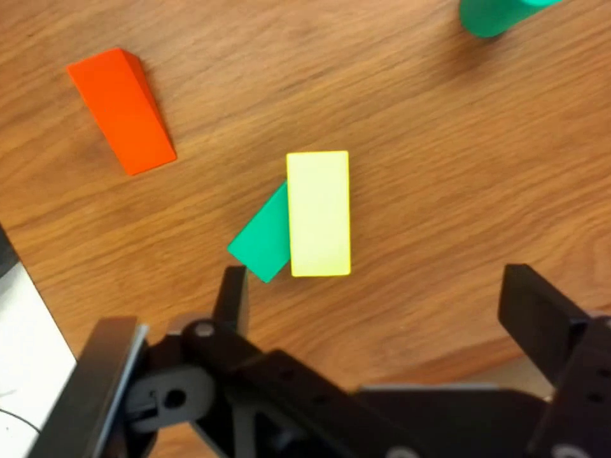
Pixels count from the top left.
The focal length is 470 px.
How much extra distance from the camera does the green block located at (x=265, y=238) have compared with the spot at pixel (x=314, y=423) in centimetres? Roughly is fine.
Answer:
17 cm
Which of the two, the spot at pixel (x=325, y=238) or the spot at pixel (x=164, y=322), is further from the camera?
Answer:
the spot at pixel (x=164, y=322)
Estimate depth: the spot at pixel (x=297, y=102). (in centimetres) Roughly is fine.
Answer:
26 cm
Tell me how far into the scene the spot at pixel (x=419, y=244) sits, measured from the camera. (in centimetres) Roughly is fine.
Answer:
27 cm
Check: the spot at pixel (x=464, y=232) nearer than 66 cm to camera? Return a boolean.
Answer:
true
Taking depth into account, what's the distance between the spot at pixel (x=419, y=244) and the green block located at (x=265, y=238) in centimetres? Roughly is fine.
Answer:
9 cm
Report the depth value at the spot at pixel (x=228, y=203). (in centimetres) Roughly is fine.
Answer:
27 cm
